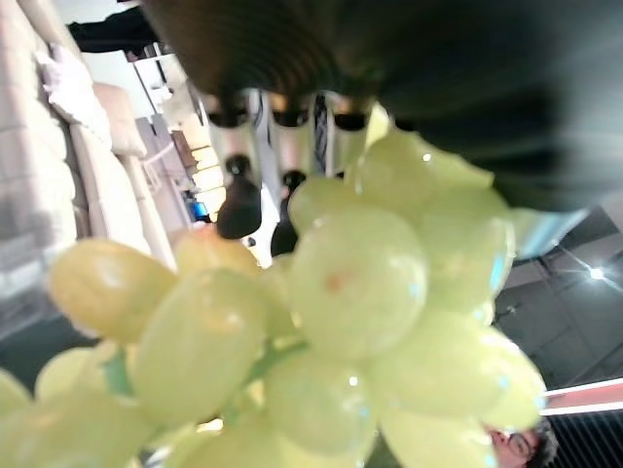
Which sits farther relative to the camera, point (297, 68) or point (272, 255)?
point (272, 255)

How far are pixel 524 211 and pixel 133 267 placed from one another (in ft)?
0.303

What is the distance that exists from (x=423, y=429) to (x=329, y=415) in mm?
23

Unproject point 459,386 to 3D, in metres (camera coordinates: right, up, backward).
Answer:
(0.030, -0.027, -0.063)

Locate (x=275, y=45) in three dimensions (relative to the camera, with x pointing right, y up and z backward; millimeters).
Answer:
(-8, 42, -62)

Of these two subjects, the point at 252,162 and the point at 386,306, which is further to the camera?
the point at 252,162

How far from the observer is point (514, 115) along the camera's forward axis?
0.047 metres

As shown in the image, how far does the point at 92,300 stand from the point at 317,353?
2.03 inches

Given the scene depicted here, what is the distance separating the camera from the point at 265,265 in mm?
86

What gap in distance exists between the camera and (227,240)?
0.098 metres

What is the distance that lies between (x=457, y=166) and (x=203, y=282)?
0.066 metres

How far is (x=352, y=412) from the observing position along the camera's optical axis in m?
0.067

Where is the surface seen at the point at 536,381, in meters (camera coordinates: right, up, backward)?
(0.052, -0.030, -0.072)

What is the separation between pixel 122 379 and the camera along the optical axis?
68 millimetres

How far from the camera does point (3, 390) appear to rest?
65 mm

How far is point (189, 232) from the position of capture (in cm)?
10.3

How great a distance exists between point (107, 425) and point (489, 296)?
0.298ft

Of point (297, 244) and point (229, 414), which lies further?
point (297, 244)

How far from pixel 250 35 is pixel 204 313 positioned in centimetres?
5.7

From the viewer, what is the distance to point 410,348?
67mm

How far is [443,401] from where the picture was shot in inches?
2.51
